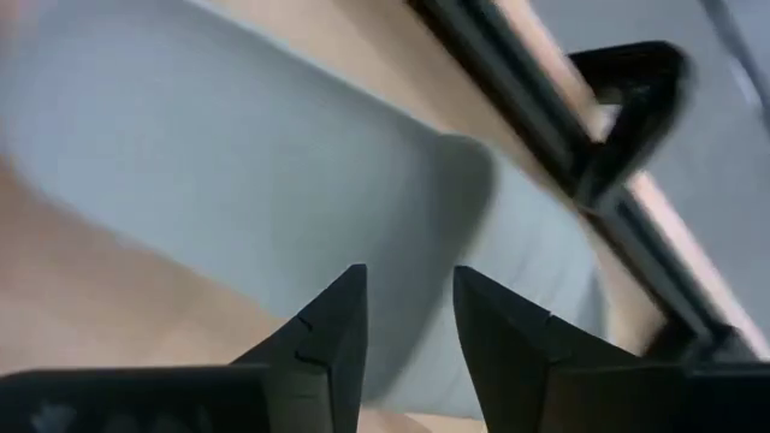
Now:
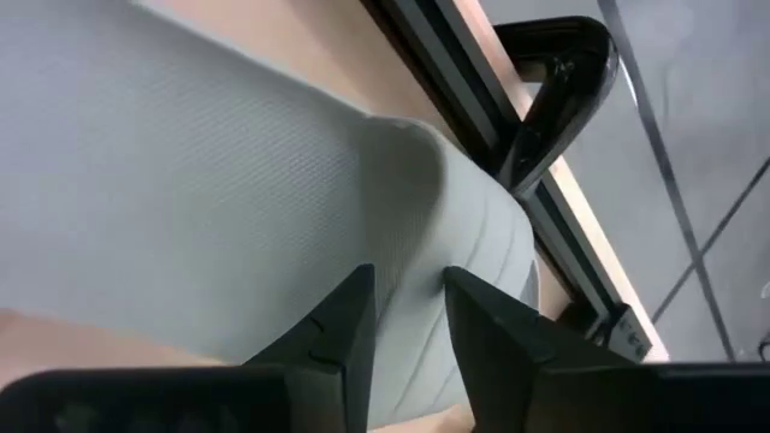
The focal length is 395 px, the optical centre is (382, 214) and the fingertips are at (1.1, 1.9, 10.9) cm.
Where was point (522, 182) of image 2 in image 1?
[597, 198]
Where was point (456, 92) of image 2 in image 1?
[531, 116]
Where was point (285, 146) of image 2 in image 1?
[367, 159]
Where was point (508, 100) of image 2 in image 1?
[581, 121]
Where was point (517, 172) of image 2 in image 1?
[596, 189]
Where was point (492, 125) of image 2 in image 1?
[566, 144]
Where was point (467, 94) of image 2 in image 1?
[542, 118]
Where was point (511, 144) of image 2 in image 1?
[588, 162]
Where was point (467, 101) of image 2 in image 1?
[539, 122]
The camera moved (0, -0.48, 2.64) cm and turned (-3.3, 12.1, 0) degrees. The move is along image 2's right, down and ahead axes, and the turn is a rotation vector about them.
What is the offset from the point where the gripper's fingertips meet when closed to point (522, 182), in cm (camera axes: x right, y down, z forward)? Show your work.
In image 1: (597, 198)
Lens distortion: small, but the shift is too small to rely on once the turn is undone
Depth by eye ≈ 16.4 cm
Right of the camera = (x - centre x) * depth / focal length = (522 - 382) * 16.4 / 395 = 5.8 cm
Down from the camera = (y - centre y) * depth / focal length = (182 - 214) * 16.4 / 395 = -1.3 cm
Offset = (right, down, depth) - fingertips = (5.8, -1.3, 16.4) - (1.1, 1.9, 10.9) = (4.7, -3.2, 5.5) cm
Is that point where the fingertips would close? no
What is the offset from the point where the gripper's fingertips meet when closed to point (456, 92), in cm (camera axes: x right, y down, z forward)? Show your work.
In image 1: (531, 116)
Lens distortion: small, but the shift is too small to rely on once the turn is undone
Depth by eye ≈ 15.1 cm
Right of the camera = (x - centre x) * depth / focal length = (456 - 382) * 15.1 / 395 = 2.8 cm
Down from the camera = (y - centre y) * depth / focal length = (92 - 214) * 15.1 / 395 = -4.7 cm
Offset = (right, down, depth) - fingertips = (2.8, -4.7, 15.1) - (1.1, 1.9, 10.9) = (1.7, -6.6, 4.2) cm
Is that point where the fingertips would close? no
